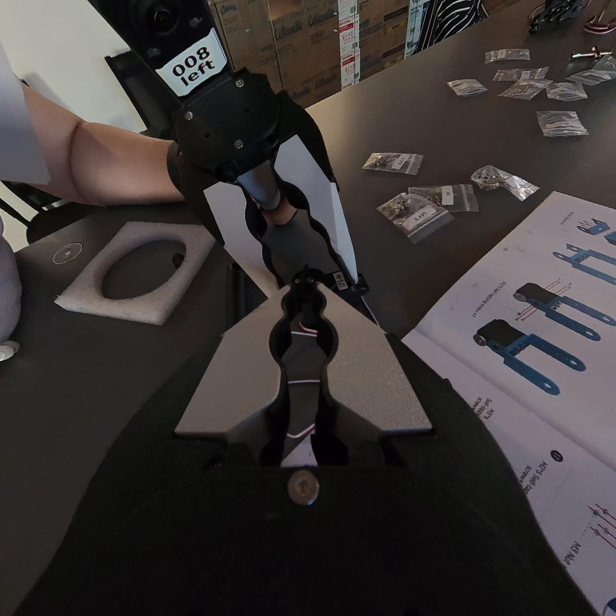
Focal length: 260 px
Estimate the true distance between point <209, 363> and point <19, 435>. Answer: That's roughly 0.7 feet.
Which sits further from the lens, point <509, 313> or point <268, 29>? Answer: It's point <268, 29>.
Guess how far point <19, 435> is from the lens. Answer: Roughly 0.6 feet from the viewpoint.
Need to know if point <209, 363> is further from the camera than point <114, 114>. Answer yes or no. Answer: no
